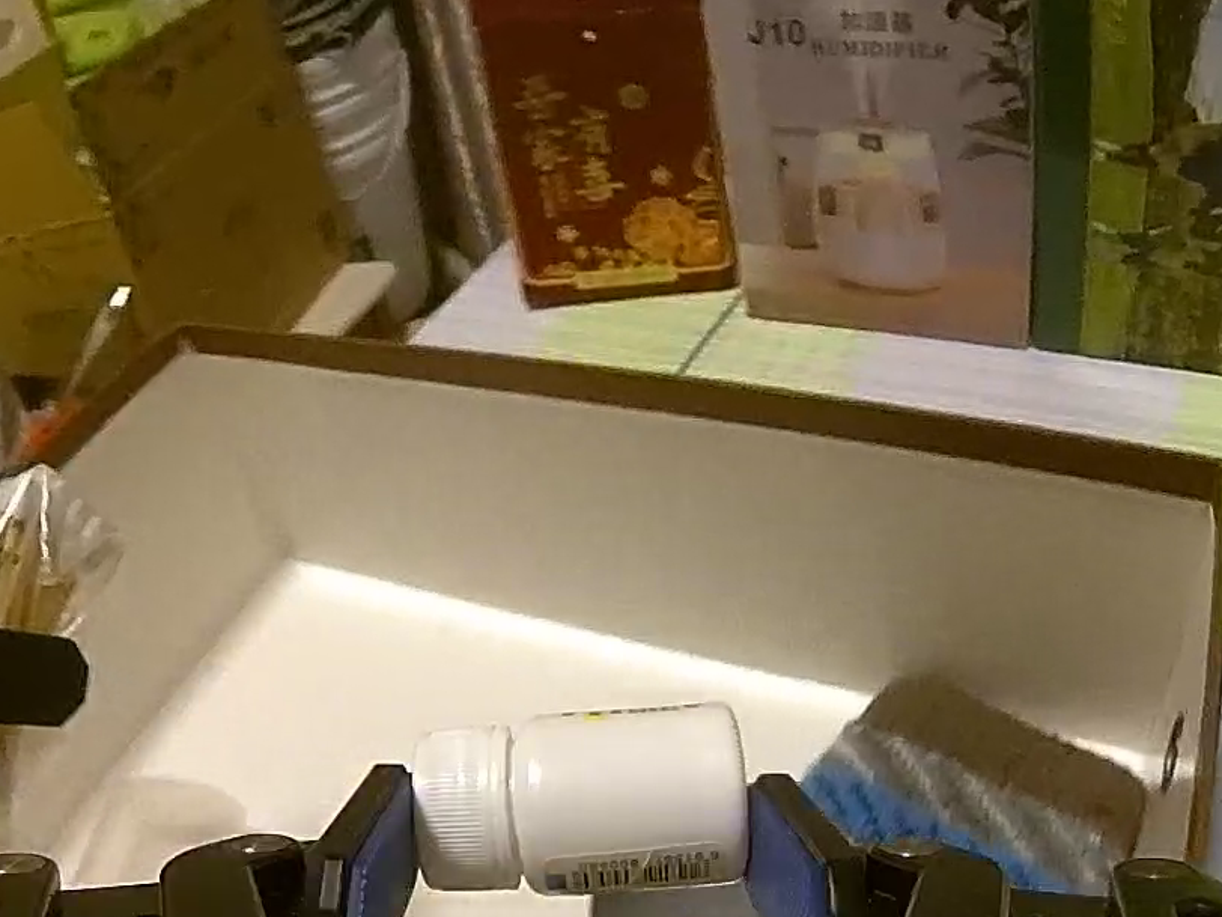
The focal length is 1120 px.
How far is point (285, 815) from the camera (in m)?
0.357
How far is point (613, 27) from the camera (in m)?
0.455
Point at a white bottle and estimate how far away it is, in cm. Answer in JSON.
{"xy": [604, 800], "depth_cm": 13.4}
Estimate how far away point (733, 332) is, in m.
0.516
